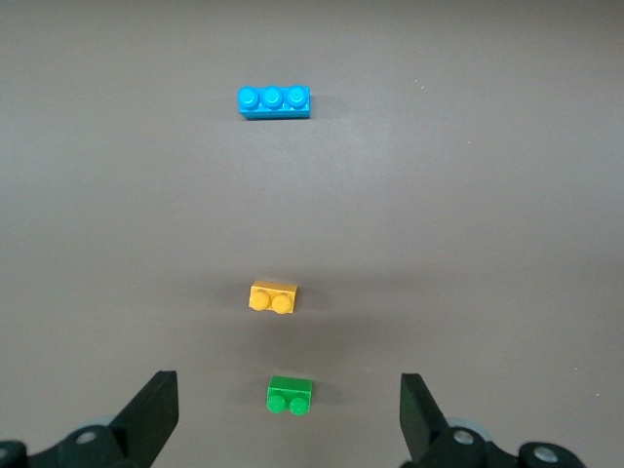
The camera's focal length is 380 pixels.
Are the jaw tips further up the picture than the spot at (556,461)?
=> Yes.
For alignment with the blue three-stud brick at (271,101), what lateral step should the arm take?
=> That's 4.7 centimeters to the left.
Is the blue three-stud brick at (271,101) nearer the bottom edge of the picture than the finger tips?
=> No.
